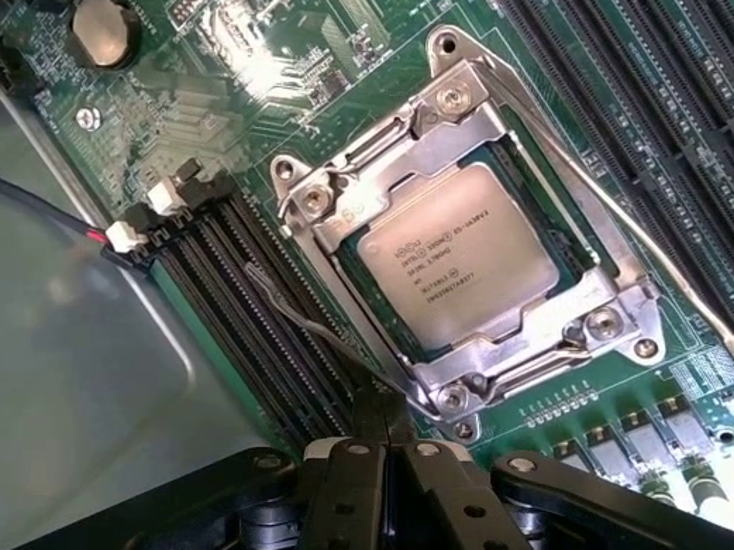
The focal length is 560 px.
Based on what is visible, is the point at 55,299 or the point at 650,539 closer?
the point at 650,539

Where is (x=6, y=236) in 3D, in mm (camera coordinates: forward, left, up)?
(151, 102, 11)

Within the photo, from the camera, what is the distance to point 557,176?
0.468 feet

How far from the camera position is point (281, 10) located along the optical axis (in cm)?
15.1

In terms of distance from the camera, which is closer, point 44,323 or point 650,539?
point 650,539

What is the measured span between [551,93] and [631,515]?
0.10m

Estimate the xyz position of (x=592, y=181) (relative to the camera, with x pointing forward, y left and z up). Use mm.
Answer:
(141, -56, 23)

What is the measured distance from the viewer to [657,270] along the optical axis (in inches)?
5.67

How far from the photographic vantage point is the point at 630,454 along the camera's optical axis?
0.16m

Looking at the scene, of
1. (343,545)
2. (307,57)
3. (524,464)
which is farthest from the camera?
(307,57)

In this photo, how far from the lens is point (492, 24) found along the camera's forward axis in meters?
0.14

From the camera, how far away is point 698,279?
14.0 cm

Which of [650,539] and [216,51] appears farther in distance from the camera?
[216,51]

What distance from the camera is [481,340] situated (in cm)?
15.5

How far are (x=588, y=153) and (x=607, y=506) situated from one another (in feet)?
0.28

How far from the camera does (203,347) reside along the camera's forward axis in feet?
0.62

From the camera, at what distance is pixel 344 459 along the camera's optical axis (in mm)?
109

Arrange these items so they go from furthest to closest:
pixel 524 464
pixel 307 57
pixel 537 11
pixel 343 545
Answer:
pixel 307 57, pixel 537 11, pixel 524 464, pixel 343 545

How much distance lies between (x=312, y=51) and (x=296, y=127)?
0.02 m

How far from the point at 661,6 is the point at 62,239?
173 mm

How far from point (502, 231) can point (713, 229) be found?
0.160 feet

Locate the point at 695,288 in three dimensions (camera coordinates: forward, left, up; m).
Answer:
(0.142, -0.082, -0.003)
